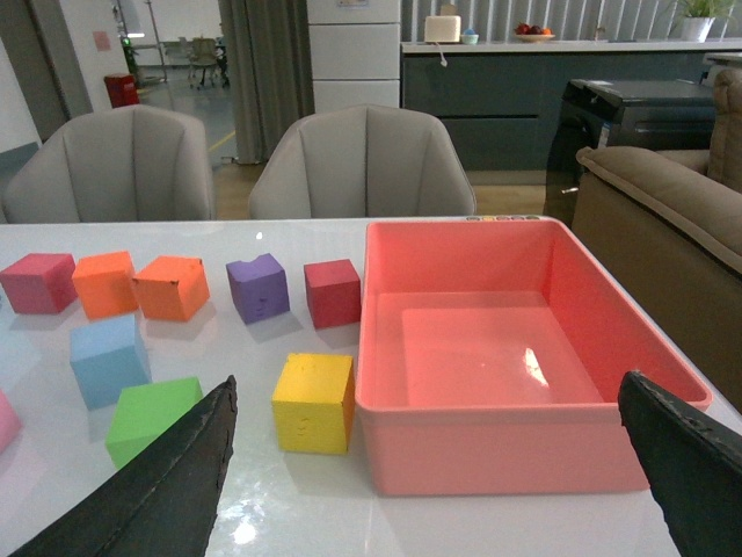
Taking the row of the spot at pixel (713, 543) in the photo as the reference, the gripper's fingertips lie above it.
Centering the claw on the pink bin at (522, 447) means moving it 99 millimetres right and 194 millimetres down.
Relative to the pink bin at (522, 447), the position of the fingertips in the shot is higher.
